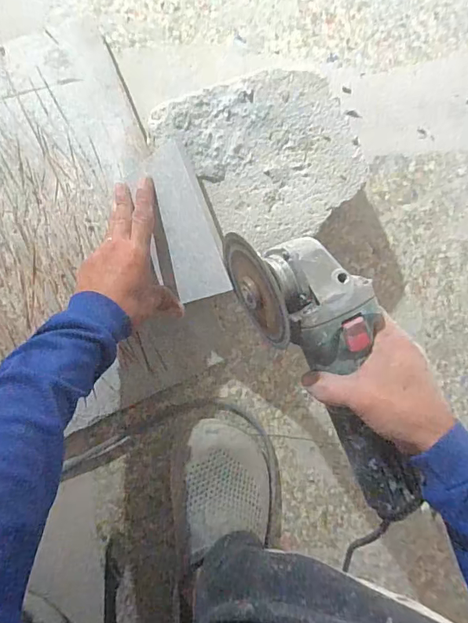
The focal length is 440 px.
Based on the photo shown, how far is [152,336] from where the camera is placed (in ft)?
1.652

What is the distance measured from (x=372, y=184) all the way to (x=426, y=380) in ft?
0.971

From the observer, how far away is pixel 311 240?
0.363 m

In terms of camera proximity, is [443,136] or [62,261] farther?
[443,136]

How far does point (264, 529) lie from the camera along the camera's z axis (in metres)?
0.541

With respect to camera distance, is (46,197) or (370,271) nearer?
(46,197)

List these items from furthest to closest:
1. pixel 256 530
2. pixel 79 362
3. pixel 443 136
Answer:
pixel 443 136, pixel 256 530, pixel 79 362

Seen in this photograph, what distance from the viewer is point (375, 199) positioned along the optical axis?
567mm

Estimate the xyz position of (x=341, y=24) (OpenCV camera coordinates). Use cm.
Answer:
(13.1, -35.8, 54.0)

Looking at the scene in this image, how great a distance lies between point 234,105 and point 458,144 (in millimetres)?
326

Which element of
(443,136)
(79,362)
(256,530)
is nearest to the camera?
(79,362)

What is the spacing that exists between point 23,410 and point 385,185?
486 millimetres

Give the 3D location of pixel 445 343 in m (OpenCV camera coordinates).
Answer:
(0.270, 0.039, 0.605)

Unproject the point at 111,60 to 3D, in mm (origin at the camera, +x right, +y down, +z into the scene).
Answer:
(-137, -280, 464)

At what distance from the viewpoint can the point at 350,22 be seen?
54.2 cm

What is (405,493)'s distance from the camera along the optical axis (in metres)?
0.404

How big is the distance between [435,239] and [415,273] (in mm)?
52

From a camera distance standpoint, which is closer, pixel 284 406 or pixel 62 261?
pixel 62 261

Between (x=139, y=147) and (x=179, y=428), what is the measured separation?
33.5cm

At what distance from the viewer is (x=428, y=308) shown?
1.953ft

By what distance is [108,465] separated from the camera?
52.9 centimetres

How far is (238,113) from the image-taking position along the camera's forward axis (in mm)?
426

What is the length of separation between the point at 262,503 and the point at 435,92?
55.4 cm
